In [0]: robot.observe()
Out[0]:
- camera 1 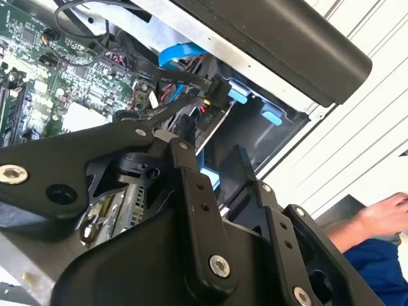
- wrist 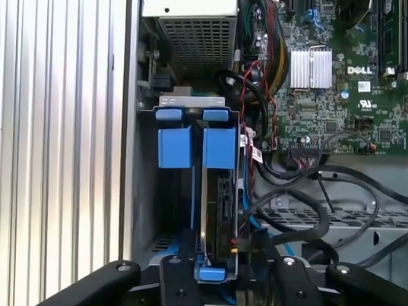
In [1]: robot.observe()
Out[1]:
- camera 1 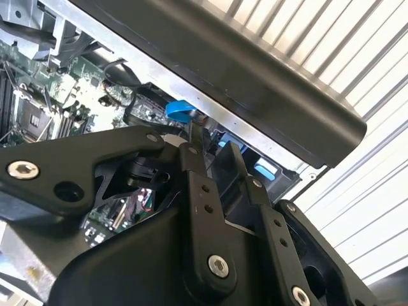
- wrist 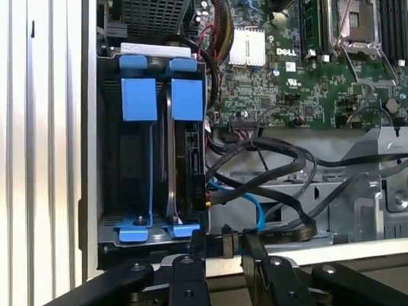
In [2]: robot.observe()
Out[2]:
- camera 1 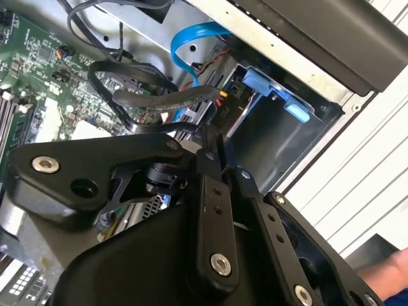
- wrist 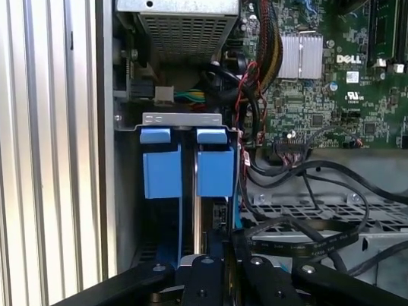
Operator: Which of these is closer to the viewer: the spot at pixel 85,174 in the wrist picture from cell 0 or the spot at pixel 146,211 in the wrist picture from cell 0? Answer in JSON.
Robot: {"value": "spot at pixel 146,211 in the wrist picture from cell 0"}
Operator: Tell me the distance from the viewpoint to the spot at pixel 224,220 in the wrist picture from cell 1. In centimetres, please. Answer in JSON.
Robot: {"value_cm": 25.0}
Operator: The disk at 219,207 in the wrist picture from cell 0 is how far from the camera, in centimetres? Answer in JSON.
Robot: {"value_cm": 20.2}
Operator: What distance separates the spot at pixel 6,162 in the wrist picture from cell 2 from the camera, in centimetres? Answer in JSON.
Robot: {"value_cm": 31.5}
